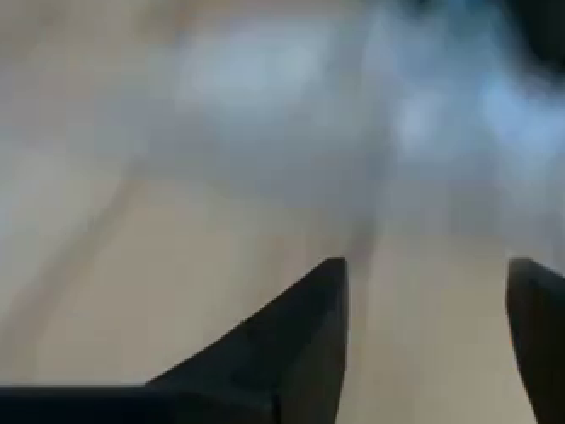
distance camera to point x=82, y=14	40 cm
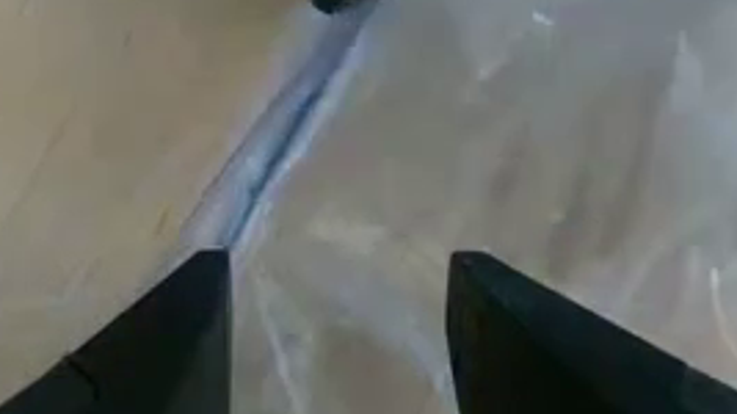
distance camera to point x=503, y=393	8 cm
